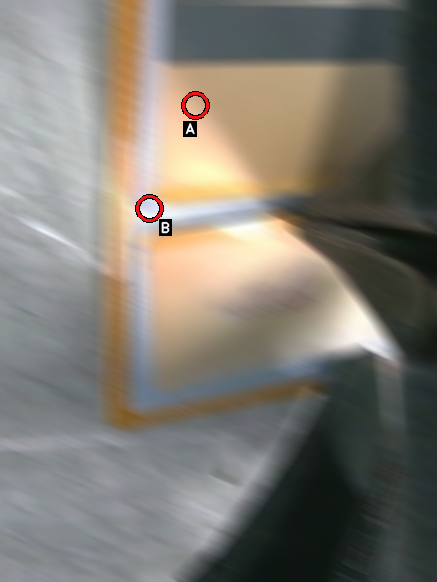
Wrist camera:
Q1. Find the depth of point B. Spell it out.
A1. thirteen centimetres

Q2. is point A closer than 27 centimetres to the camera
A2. yes

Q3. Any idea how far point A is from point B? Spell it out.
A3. three centimetres

